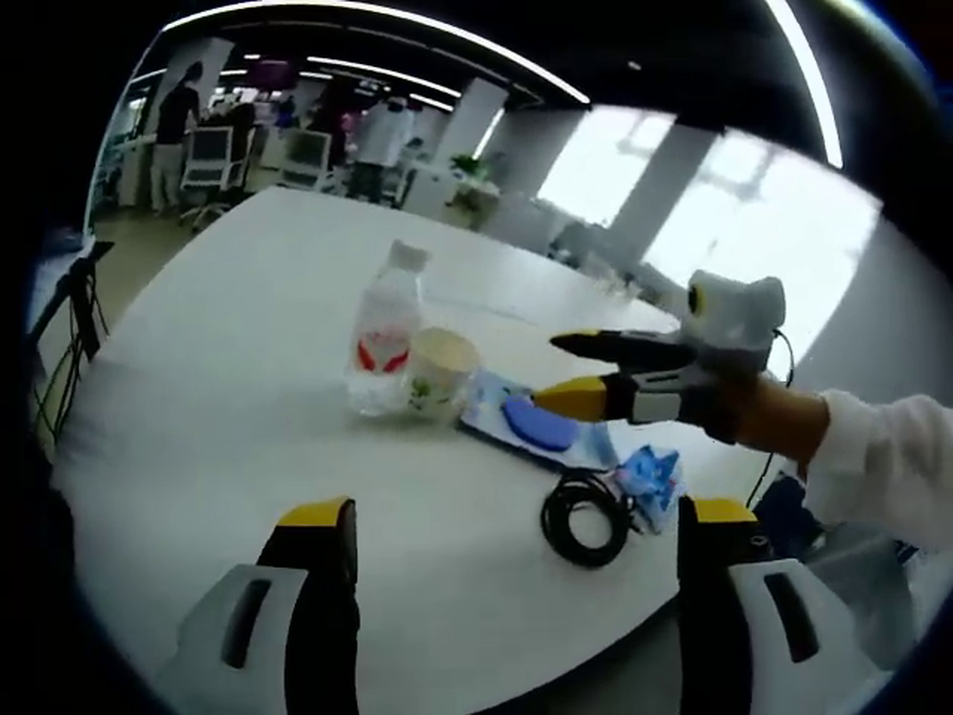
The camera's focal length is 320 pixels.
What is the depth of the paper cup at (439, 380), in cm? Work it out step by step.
Actual span ≈ 9.4 cm
Opposite edges: (432, 419), (450, 331)
Span in the image = √((450 − 432)² + (419 − 331)²) = 90 px
Depth = focal length × actual span ÷ span in the image = 320 × 9.4 ÷ 90 = 33.4 cm
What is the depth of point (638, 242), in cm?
275.7
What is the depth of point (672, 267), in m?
2.460
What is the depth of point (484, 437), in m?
0.352
